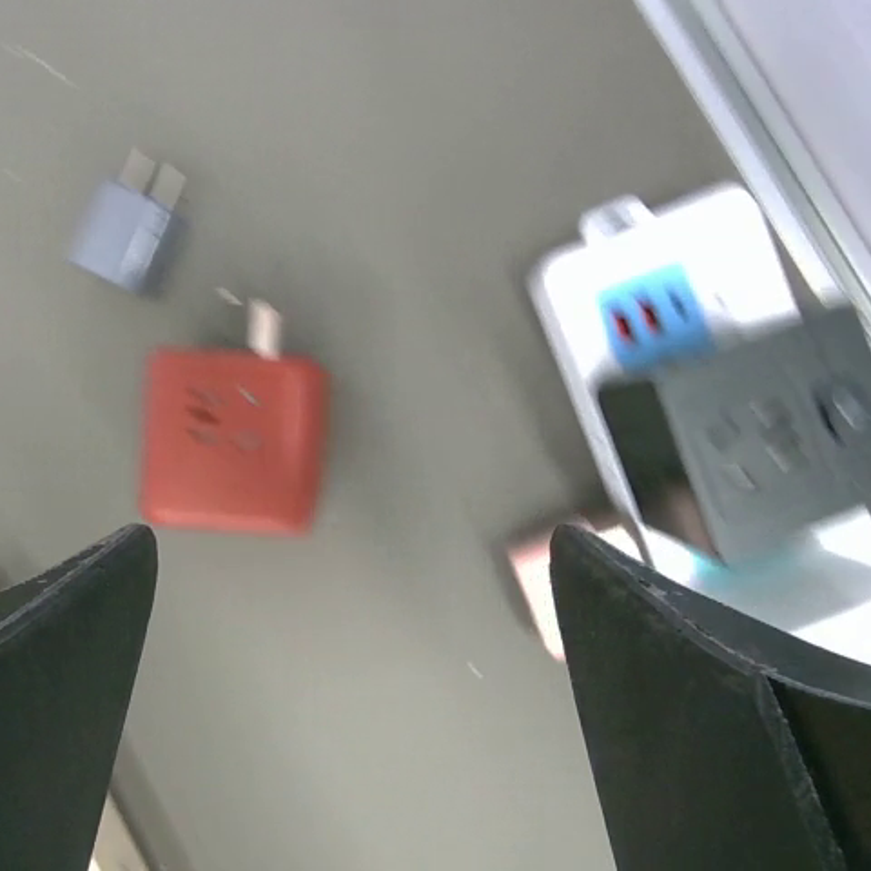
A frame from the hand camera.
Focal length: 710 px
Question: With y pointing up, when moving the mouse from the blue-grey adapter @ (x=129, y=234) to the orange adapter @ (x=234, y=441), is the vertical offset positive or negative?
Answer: negative

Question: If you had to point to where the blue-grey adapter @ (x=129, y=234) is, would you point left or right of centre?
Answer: left

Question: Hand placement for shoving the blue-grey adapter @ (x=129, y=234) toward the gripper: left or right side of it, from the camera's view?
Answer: left

